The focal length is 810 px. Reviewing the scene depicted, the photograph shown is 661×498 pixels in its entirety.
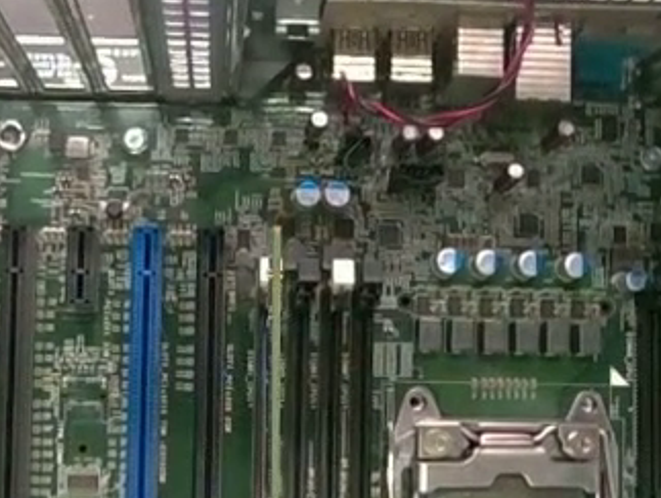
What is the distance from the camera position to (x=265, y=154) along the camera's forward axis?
0.269m

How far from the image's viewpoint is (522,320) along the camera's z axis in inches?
10.54

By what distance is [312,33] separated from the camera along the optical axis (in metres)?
0.253

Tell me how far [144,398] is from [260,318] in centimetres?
4.5

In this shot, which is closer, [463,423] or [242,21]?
[242,21]

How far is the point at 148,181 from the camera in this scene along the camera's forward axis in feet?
0.860

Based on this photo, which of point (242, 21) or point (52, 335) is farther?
point (52, 335)

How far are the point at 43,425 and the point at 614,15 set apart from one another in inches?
8.44

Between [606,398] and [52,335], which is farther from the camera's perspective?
[606,398]

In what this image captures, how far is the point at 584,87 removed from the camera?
28.5cm

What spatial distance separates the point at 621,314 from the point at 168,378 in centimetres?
15.1

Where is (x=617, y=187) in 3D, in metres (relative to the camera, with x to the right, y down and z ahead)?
(0.094, -0.019, 0.285)

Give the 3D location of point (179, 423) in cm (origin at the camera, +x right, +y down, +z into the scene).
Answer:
(-4.8, 5.5, 25.0)

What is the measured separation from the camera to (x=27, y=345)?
245mm

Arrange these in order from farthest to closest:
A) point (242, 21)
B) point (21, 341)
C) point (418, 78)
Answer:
point (418, 78) > point (21, 341) > point (242, 21)

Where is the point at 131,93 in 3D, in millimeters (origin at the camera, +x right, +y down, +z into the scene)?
(-64, -50, 261)

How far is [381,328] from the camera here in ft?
0.870

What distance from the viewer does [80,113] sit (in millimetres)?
263

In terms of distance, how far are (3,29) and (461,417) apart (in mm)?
179

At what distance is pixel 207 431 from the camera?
0.250 meters

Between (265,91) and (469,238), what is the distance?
8.3 cm

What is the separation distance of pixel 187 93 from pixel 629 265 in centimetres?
15.6

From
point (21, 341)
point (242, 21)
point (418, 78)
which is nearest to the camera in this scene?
point (242, 21)
